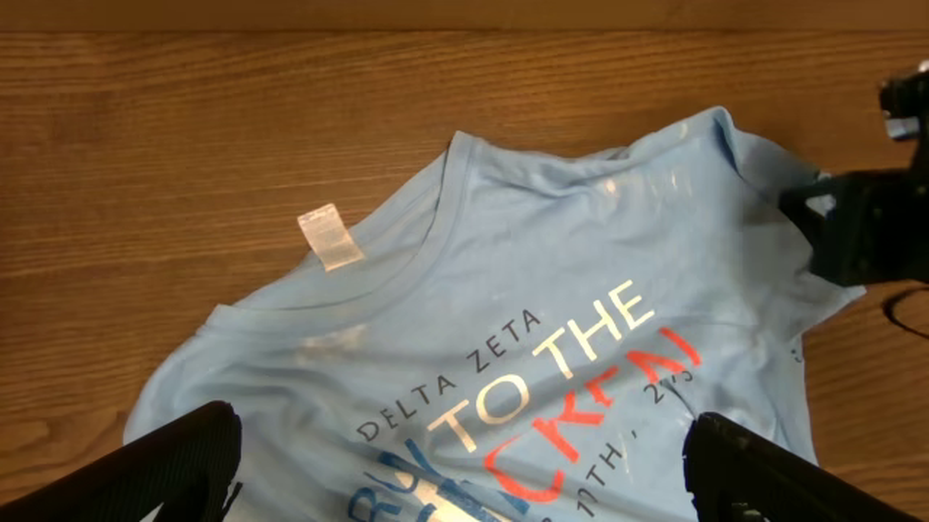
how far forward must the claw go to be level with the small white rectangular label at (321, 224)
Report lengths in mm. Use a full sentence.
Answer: For the fingertips to be even with the small white rectangular label at (321, 224), the arm must advance 232 mm.
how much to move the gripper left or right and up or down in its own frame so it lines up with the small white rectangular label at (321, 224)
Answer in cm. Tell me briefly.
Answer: The gripper should go 9.9 cm left and 4.7 cm down.
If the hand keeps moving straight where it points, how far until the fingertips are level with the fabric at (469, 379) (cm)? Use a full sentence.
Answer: The approach-axis offset between the TCP and the fabric at (469, 379) is 18.1 cm.
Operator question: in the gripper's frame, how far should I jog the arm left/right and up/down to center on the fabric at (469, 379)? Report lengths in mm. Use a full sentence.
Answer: It's 3 mm right and 139 mm down in the gripper's frame.
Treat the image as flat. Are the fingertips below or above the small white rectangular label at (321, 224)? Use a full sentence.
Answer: In the image, the fingertips are below the small white rectangular label at (321, 224).
